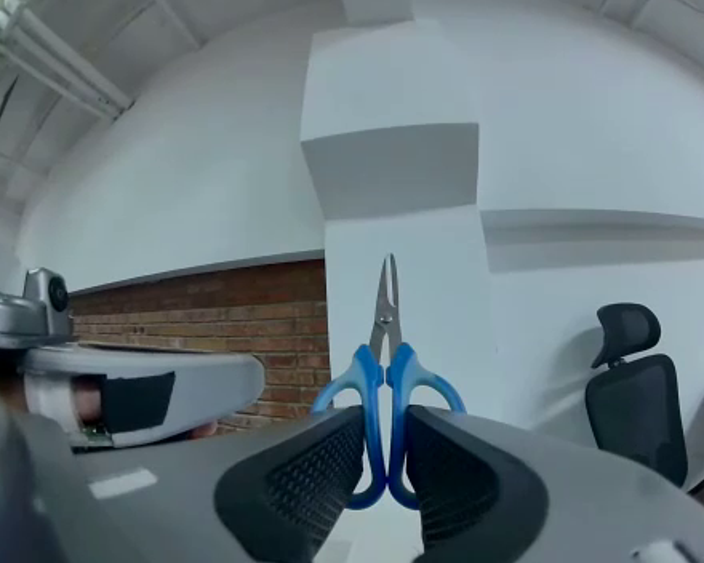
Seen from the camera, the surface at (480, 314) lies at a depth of 0.512 metres.
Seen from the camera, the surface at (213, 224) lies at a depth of 0.794 metres.
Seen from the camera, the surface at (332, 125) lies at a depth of 0.504 metres.
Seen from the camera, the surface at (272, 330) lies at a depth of 0.842 metres.
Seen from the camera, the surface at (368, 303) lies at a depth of 0.585 metres.
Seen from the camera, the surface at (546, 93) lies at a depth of 0.581 metres.
